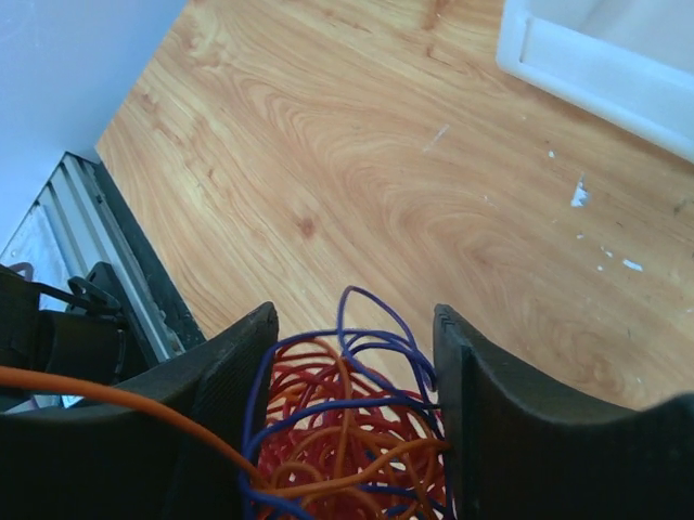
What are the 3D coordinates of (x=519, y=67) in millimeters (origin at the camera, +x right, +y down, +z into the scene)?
(85, -95, 223)

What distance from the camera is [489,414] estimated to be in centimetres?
7.9

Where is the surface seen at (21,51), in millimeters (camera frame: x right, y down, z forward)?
(-340, -219, 504)

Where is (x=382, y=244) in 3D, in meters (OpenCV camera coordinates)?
(0.022, -0.010, 0.283)

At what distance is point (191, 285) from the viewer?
0.38 meters

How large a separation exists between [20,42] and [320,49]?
0.35m

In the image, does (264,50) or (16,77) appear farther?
(16,77)

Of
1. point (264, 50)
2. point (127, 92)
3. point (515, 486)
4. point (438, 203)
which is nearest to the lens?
point (515, 486)

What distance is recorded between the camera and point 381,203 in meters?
0.29

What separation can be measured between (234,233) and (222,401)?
0.28 metres

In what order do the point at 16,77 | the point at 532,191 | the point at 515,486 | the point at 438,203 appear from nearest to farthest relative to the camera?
the point at 515,486 < the point at 532,191 < the point at 438,203 < the point at 16,77

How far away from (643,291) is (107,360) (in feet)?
1.21

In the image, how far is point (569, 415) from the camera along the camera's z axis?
0.200ft

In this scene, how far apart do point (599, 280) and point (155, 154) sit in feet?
1.36

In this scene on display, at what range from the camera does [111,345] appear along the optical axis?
378 mm

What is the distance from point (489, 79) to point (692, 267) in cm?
15.0

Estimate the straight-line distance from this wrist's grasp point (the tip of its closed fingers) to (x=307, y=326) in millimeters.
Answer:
156

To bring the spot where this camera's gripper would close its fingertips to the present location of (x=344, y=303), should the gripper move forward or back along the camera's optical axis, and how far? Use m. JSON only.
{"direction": "forward", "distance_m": 0.138}

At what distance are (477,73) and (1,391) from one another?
0.35 m

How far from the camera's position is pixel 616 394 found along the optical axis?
0.19m

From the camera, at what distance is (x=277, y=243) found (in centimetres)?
33.6

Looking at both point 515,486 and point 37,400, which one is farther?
point 37,400

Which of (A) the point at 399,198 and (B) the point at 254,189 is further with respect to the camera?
(B) the point at 254,189

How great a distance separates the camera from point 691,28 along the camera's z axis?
0.21 meters

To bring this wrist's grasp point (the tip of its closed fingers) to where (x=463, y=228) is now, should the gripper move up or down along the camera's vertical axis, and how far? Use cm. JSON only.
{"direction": "up", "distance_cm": 3.6}

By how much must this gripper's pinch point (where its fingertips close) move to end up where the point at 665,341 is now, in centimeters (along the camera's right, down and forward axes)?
(13.1, 1.6, 3.7)

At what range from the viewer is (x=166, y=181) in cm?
44.3
